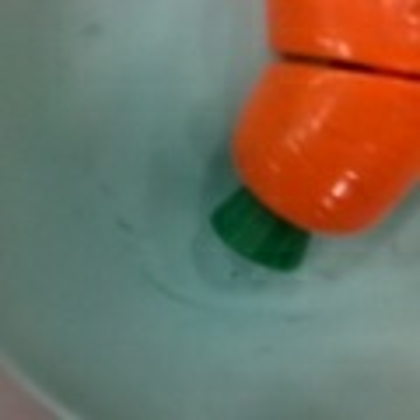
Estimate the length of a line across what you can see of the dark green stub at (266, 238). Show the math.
Real size: about 2.0 cm
Edge pixels: (222, 207), (299, 262)
Size in pixels = sqrt((299 - 222)^2 + (262 - 207)^2) = 95 px
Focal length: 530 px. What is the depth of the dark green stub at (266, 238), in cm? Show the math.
Depth = focal length * real size / size in pixels = 530 * 2.0 / 95 = 11.2 cm
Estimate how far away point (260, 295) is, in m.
0.124
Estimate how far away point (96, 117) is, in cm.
11.7
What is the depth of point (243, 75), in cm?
12.1
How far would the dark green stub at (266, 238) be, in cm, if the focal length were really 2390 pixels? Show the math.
Depth = focal length * real size / size in pixels = 2390 * 2.0 / 95 = 50.3 cm
